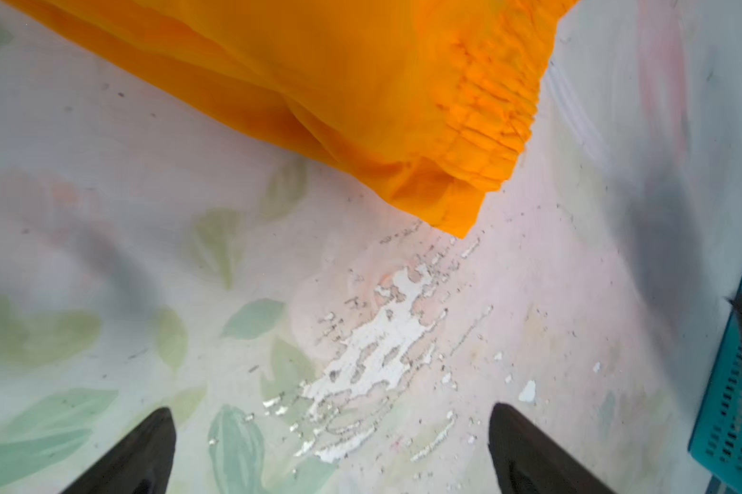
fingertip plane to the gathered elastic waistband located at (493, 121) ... 2.9 in
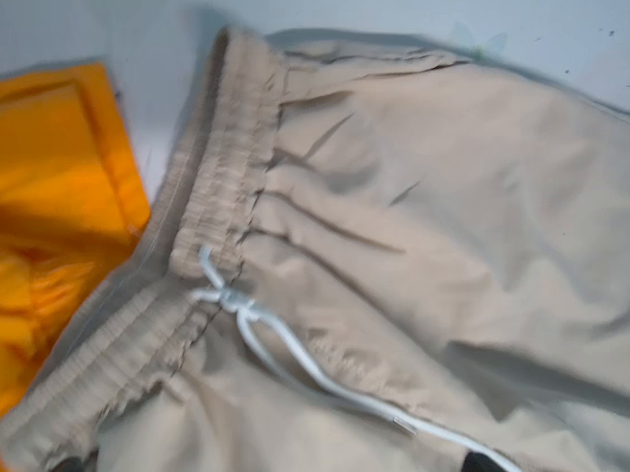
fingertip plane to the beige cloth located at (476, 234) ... 7.4 in
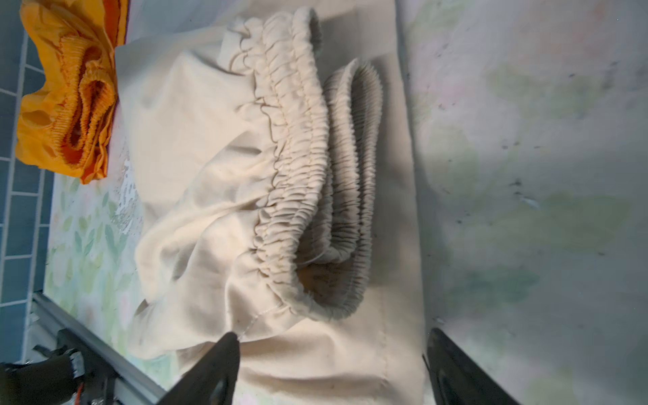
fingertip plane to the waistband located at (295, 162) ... 2.3 in
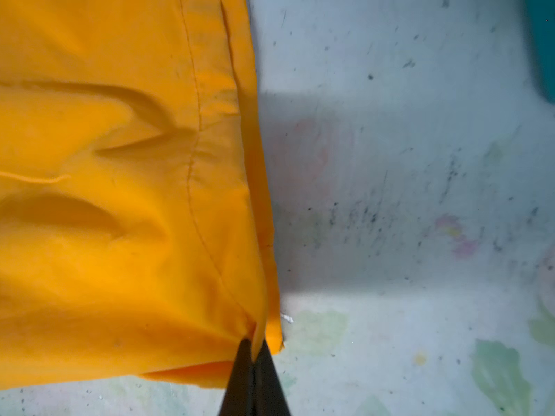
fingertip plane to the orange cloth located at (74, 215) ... 2.0 in
